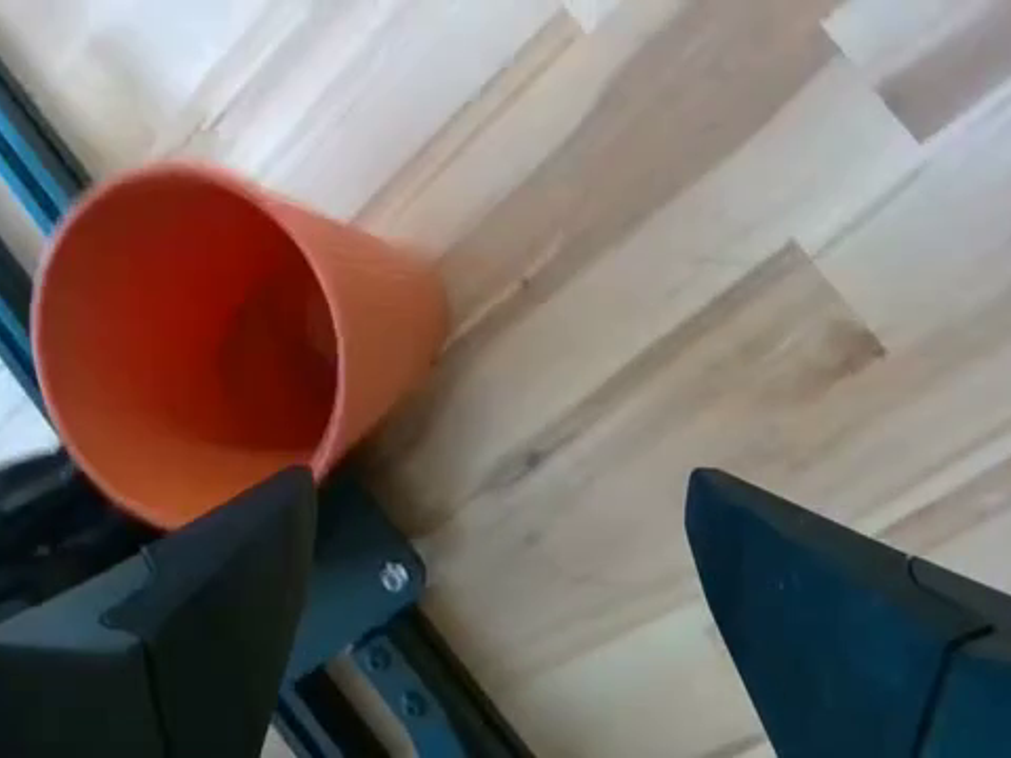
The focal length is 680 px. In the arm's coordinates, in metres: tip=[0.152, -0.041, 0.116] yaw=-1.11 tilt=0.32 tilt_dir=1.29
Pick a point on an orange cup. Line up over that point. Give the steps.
Orange cup: at (213, 346)
Going straight down, the gripper lands at: (571, 392)
Offset right in the image ~ -0.114 m
Offset up in the image ~ 0.016 m
Image right, in the arm's axes = (cos(yaw), sin(yaw)) = (cos(-1.11), sin(-1.11)) = (0.445, -0.896)
Image up, in the arm's axes = (-sin(yaw), cos(yaw)) = (0.896, 0.445)
Move = offset right * image right + offset up * image up = -0.114 * (0.445, -0.896) + 0.016 * (0.896, 0.445) = (-0.036, 0.109) m
Goal = tip + move = (0.152, -0.041) + (-0.036, 0.109) = (0.116, 0.068) m
Length of the move = sqrt((-0.036)**2 + 0.109**2) = 0.115 m
Lined up before moving (within 0.02 m)? 0.115 >= 0.02, so no
